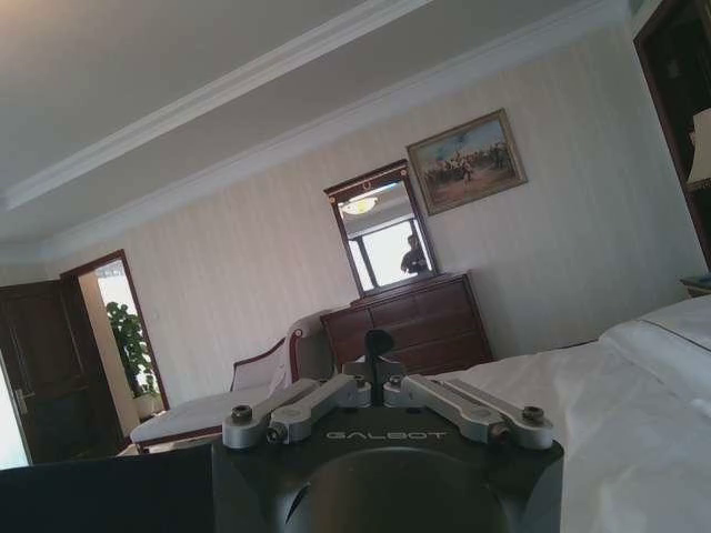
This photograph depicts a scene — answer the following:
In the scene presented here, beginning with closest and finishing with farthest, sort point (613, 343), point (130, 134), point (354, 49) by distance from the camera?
point (613, 343)
point (354, 49)
point (130, 134)

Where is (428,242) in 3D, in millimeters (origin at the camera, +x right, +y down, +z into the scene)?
(638, -229, 3568)

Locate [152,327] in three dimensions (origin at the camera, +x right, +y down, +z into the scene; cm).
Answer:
(-205.1, 58.8, 449.4)

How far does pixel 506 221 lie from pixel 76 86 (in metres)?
3.05

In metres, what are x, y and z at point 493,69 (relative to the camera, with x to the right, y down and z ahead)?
(1.115, -1.566, 3.354)

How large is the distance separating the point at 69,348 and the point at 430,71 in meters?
4.49

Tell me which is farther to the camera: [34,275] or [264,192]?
[34,275]

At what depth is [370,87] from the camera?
3.44 m

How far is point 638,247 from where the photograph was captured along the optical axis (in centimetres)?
314.6

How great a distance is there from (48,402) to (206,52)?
3.74 metres

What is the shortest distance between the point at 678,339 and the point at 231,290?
12.062 feet

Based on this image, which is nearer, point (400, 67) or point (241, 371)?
point (400, 67)

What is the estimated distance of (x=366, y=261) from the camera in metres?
3.73

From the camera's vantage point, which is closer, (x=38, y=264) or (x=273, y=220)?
(x=273, y=220)

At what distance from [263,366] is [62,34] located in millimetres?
2823

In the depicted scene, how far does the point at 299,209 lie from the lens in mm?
3917

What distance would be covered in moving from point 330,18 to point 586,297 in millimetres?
2659

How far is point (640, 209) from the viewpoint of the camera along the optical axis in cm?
312.6

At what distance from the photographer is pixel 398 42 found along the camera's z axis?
290.2 centimetres

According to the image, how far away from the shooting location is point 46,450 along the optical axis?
13.447 ft

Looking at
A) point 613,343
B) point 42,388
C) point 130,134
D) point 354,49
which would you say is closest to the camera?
point 613,343

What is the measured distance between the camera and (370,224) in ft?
12.15

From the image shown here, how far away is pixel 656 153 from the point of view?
307.4cm
